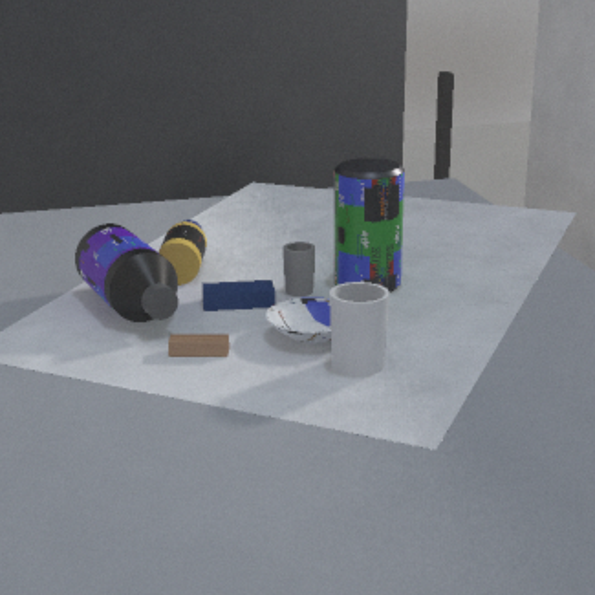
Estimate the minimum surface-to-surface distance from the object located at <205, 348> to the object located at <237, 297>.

Approx. 0.087 m.

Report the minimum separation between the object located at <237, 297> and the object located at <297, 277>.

Approx. 0.014 m.

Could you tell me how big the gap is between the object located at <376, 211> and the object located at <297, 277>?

Approx. 0.021 m.

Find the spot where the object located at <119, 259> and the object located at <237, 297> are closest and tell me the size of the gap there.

Approx. 0.026 m.

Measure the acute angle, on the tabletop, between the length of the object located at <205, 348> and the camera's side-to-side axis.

Approx. 1 deg.

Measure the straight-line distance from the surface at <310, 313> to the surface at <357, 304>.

Approx. 0.130 m.

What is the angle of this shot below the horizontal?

Approx. 21 deg.

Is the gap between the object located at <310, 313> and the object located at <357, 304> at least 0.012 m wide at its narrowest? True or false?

False.

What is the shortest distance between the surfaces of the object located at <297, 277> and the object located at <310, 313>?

Approx. 0.054 m.

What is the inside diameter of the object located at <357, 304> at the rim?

Approx. 0.041 m.

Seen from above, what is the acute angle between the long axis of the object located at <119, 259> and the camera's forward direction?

Approx. 29 deg.

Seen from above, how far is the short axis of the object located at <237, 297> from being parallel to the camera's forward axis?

Approx. 7 deg.

